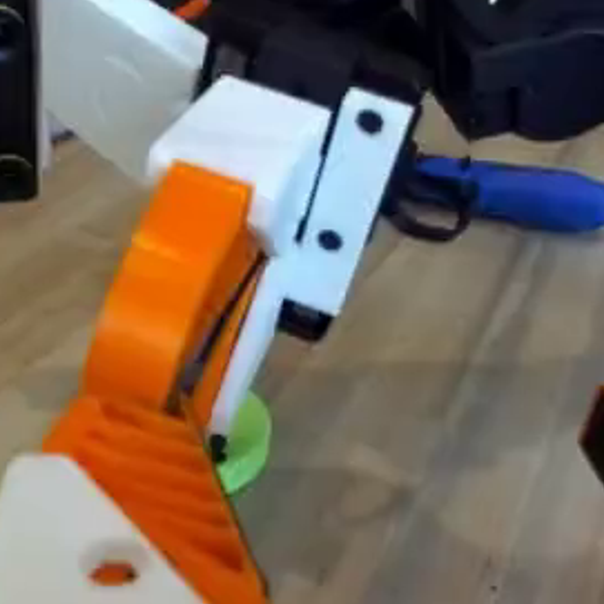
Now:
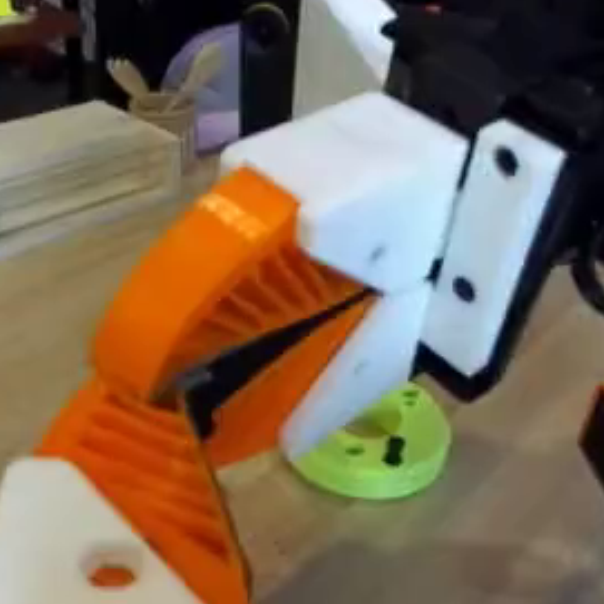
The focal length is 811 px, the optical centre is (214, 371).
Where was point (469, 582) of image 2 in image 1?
[306, 565]
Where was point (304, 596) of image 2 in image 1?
out of view
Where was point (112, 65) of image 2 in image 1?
out of view
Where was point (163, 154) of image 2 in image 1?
out of view
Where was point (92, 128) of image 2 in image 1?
out of view
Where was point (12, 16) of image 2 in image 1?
out of view
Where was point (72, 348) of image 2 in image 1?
out of view
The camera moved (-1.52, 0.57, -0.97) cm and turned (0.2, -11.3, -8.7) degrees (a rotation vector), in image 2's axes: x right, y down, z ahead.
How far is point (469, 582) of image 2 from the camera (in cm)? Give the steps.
Match in image 1: (306, 565)
Lens distortion: small
Corrected for the turn = (306, 565) rotated by (-0.2, 11.3, 8.7) degrees = (441, 600)
Shift in x = 441 - 469 = -28 px
Pixels from centre = 441 - 214 = 227 px
Depth = (focal length * move right - pixels from centre * move ahead) / shift = (811 * (-1.52) - 227 * (-0.97)) / (-28) = (-1232.72 - (-220.19)) / (-28) = -1012.53 / (-28) = 36.2 cm
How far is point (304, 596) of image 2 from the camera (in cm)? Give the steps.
Match in image 1: out of view, so can't triangulate
Depth by eye ≈ 36.0 cm
